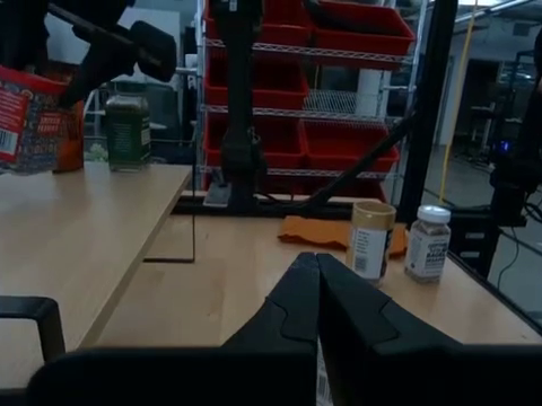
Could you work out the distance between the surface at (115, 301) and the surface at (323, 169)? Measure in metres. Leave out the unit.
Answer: 2.09
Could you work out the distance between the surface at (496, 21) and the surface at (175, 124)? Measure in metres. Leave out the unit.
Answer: 4.27
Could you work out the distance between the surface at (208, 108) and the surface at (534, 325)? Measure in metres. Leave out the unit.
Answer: 1.85
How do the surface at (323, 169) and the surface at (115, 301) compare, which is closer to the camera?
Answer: surface at (115, 301)
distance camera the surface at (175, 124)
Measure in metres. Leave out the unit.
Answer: 3.55
